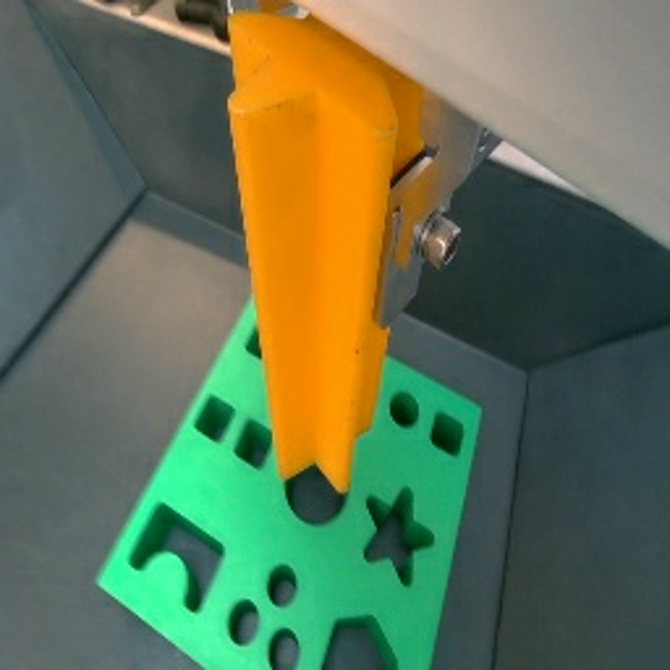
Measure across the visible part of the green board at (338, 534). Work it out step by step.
True size ≈ 22.8 cm
Opposite edges: (171, 445), (444, 591)
Size in pixels = √((444 − 171)² + (591 − 445)²) = 310 px
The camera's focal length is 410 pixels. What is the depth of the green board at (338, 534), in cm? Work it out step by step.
Distance from the camera = focal length × true size / size in pixels = 410 × 22.8 / 310 = 30.2 cm
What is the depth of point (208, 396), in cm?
35.4
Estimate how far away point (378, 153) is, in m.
0.09
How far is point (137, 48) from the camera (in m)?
0.42
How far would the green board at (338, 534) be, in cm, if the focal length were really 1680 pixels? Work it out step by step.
Distance from the camera = focal length × true size / size in pixels = 1680 × 22.8 / 310 = 123.6 cm
